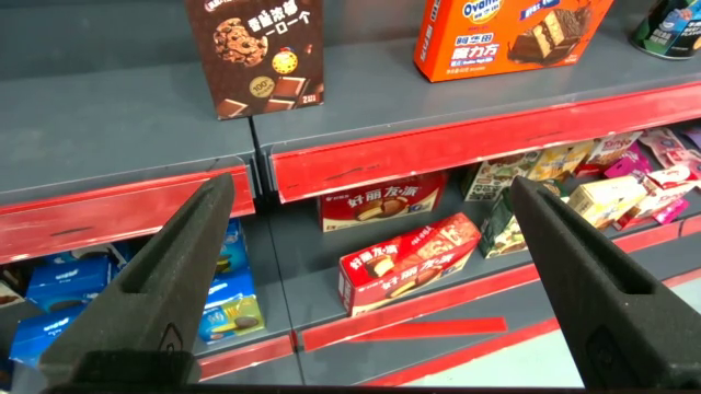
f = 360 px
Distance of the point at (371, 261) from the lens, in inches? about 21.6in
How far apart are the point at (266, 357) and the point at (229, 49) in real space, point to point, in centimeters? about 49.8cm
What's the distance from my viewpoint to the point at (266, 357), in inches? about 22.7in
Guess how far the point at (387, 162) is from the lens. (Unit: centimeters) about 28.6cm
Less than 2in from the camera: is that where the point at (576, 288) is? no
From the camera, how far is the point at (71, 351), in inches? about 2.5in
